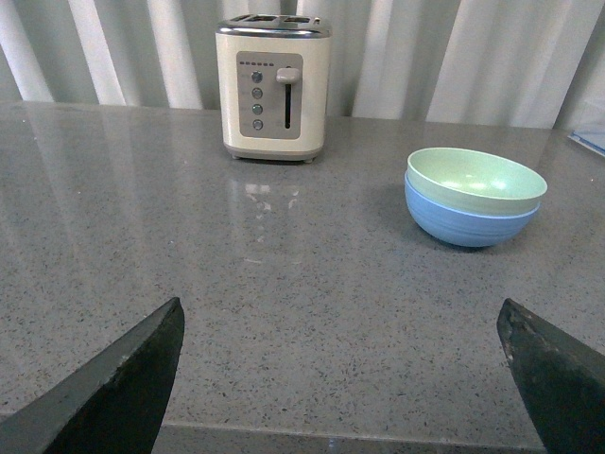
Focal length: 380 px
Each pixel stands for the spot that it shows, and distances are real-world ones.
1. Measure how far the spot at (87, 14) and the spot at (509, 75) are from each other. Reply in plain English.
The spot at (87, 14) and the spot at (509, 75) sit about 32.4 inches from each other.
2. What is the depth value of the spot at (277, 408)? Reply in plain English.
Looking through the camera, the spot at (277, 408) is about 9.1 inches away.
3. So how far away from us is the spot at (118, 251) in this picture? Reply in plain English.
The spot at (118, 251) appears at a camera distance of 14.5 inches.
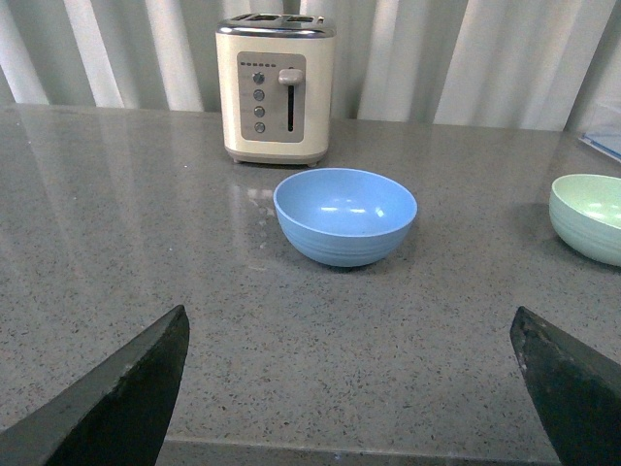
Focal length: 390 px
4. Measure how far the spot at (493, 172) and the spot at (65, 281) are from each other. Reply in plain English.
The spot at (493, 172) and the spot at (65, 281) sit about 22.4 inches from each other.
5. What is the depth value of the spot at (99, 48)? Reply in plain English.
Looking through the camera, the spot at (99, 48) is about 28.7 inches away.
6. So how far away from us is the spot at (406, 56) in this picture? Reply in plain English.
The spot at (406, 56) appears at a camera distance of 28.3 inches.
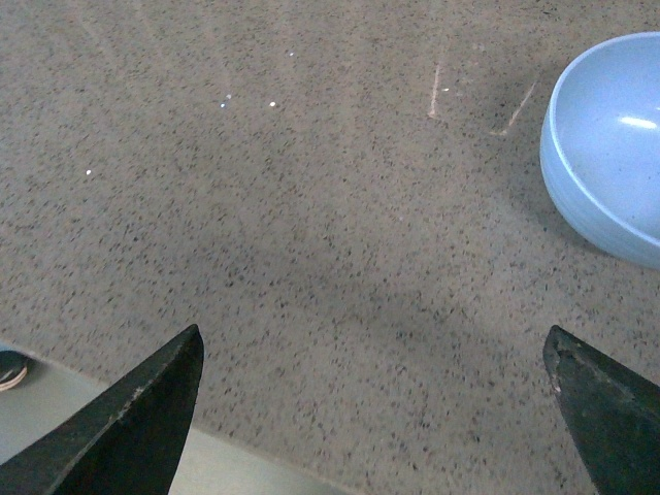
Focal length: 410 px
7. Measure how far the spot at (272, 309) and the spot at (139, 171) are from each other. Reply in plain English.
The spot at (272, 309) and the spot at (139, 171) sit about 5.3 inches from each other.
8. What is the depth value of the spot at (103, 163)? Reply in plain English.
Looking through the camera, the spot at (103, 163) is about 10.8 inches away.
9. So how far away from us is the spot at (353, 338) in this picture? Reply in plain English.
The spot at (353, 338) appears at a camera distance of 8.5 inches.
